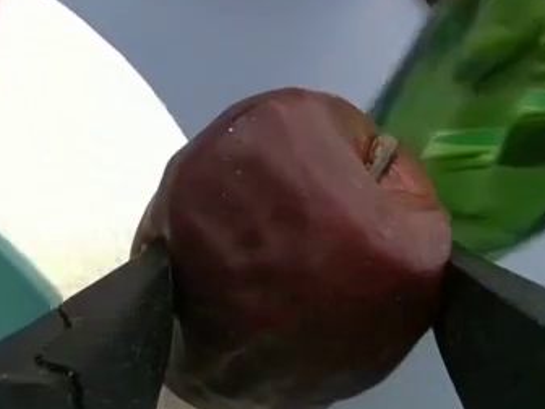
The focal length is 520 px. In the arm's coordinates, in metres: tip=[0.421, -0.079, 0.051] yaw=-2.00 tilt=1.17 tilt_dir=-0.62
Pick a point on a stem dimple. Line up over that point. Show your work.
Stem dimple: at (385, 154)
Going straight down, the gripper lands at: (296, 260)
Offset right in the image ≈ 0.007 m
Offset up in the image ≈ 0.011 m
Image right, in the arm's axes = (cos(yaw), sin(yaw)) = (cos(-2.00), sin(-2.00)) = (-0.416, -0.909)
Image up, in the arm's axes = (-sin(yaw), cos(yaw)) = (0.909, -0.416)
Move = offset right × image right + offset up × image up = 0.007 × (-0.416, -0.909) + 0.011 × (0.909, -0.416) = (0.007, -0.011) m
New position = tip + move = (0.421, -0.079) + (0.007, -0.011) = (0.428, -0.090) m
Distance to move = √(0.007² + (-0.011)²) = 0.013 m
Already lined up (within 0.02 m)? 0.013 < 0.02, so yes
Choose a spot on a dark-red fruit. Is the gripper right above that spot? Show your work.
Dark-red fruit: at (304, 275)
Going straight down, the gripper lands at: (296, 260)
Offset right in the image ≈ -0.005 m
Offset up in the image ≈ -0.012 m
Image right, in the arm's axes = (cos(yaw), sin(yaw)) = (cos(-2.00), sin(-2.00)) = (-0.416, -0.909)
Image up, in the arm's axes = (-sin(yaw), cos(yaw)) = (0.909, -0.416)
Move = offset right × image right + offset up × image up = -0.005 × (-0.416, -0.909) + (-0.012) × (0.909, -0.416) = (-0.009, 0.010) m
New position = tip + move = (0.421, -0.079) + (-0.009, 0.010) = (0.412, -0.069) m
Distance to move = √((-0.009)² + 0.010²) = 0.013 m
Lined up (within 0.02 m)? 0.013 < 0.02, so yes
